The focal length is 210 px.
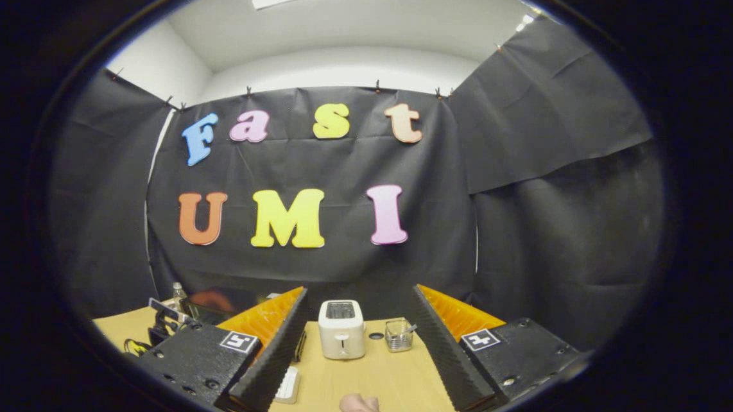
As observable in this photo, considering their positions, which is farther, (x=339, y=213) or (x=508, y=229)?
(x=339, y=213)

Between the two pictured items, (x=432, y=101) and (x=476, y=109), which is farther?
(x=432, y=101)

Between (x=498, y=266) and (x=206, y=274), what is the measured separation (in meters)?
1.387

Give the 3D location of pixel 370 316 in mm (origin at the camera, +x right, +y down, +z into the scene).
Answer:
(28, 623, 901)

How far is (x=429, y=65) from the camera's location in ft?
4.320

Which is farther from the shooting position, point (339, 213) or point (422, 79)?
point (422, 79)

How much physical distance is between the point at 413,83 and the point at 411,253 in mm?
1294

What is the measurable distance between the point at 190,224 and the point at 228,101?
90.6 cm

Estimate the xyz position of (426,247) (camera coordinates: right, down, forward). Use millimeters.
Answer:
(308, 237, 1006)

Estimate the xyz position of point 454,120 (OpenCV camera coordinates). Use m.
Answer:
(0.560, -0.609, 1.118)

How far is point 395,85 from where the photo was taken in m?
1.198

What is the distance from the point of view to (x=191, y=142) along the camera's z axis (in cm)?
84.1

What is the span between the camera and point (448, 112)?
114.1cm

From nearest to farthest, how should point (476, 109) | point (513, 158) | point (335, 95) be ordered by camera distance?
1. point (513, 158)
2. point (476, 109)
3. point (335, 95)

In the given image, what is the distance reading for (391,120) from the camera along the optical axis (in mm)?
1110

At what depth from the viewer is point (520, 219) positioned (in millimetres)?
671

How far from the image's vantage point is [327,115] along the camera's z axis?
1.069 meters

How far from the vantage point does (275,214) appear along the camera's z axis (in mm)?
934

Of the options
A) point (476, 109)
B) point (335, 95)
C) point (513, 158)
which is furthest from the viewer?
point (335, 95)

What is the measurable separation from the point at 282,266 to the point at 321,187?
0.480 metres

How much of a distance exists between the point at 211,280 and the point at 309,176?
0.788 meters

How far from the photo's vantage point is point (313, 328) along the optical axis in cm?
67.1

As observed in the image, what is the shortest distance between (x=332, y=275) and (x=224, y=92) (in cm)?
156.2
